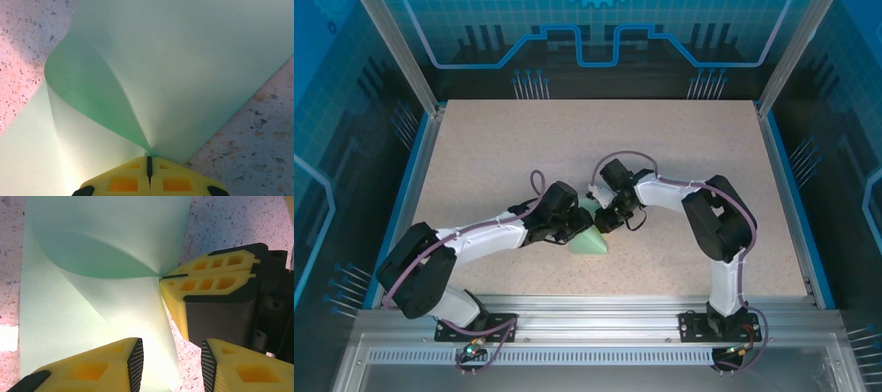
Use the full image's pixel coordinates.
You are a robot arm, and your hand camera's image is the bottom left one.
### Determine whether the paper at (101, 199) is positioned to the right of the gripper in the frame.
No.

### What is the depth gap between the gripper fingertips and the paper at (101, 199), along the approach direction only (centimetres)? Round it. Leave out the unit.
6

